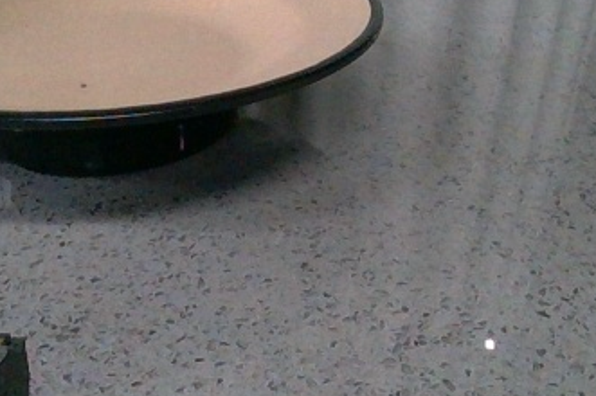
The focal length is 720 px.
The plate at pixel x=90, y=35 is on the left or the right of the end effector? Left.
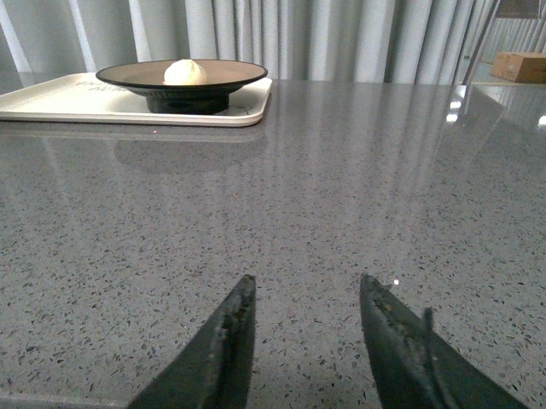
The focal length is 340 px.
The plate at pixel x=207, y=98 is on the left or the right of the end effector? Left.
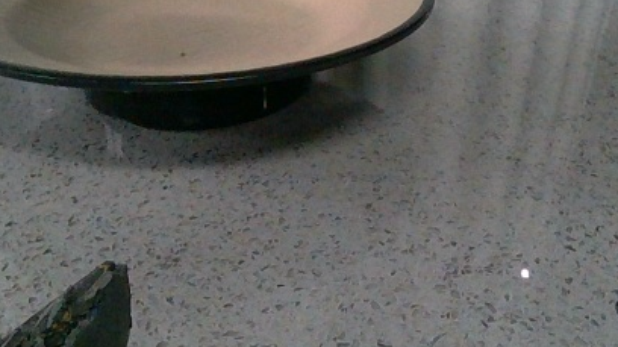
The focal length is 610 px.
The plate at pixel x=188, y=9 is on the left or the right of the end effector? Left.
